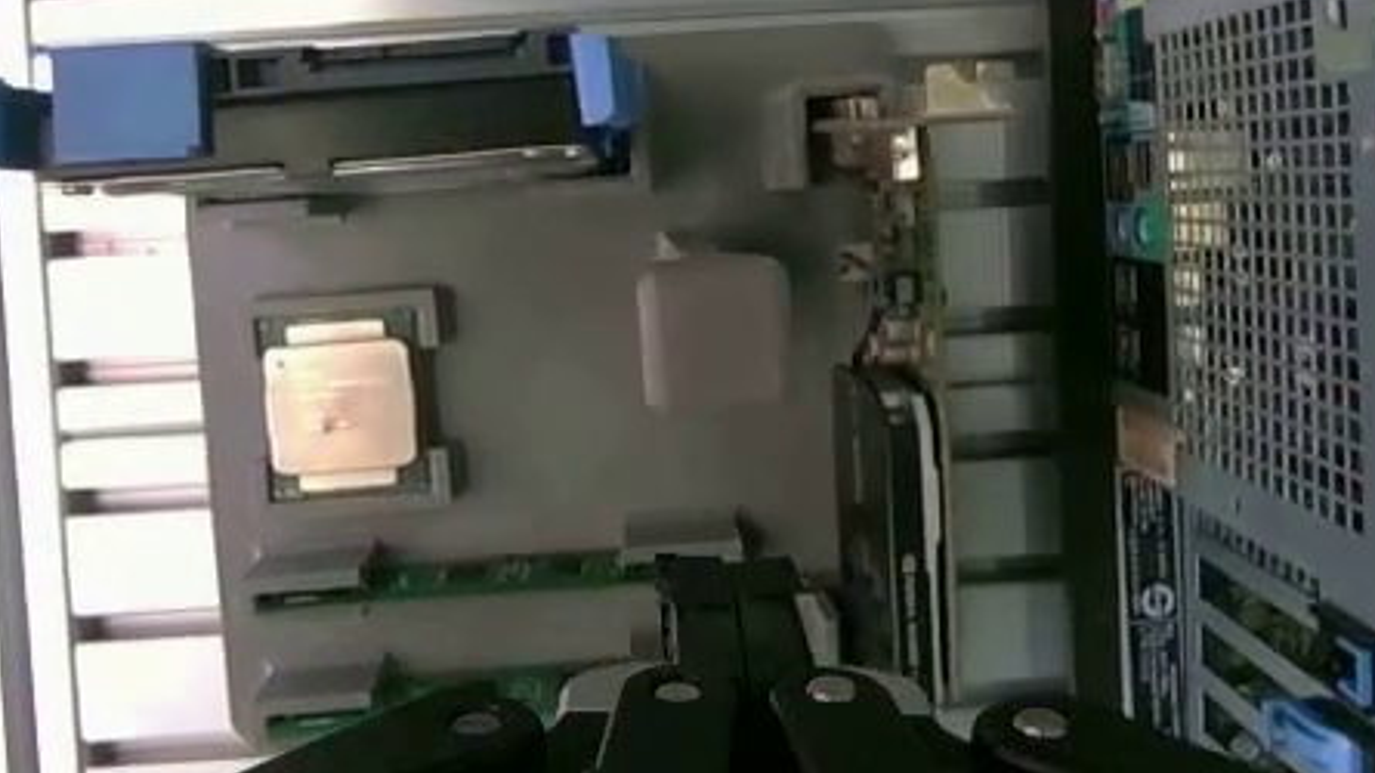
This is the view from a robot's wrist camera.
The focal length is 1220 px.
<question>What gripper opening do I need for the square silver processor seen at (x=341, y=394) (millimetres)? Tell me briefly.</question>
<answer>Something like 43 mm.</answer>
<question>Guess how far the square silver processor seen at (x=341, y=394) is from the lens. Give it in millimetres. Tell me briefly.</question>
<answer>356 mm from the camera.</answer>
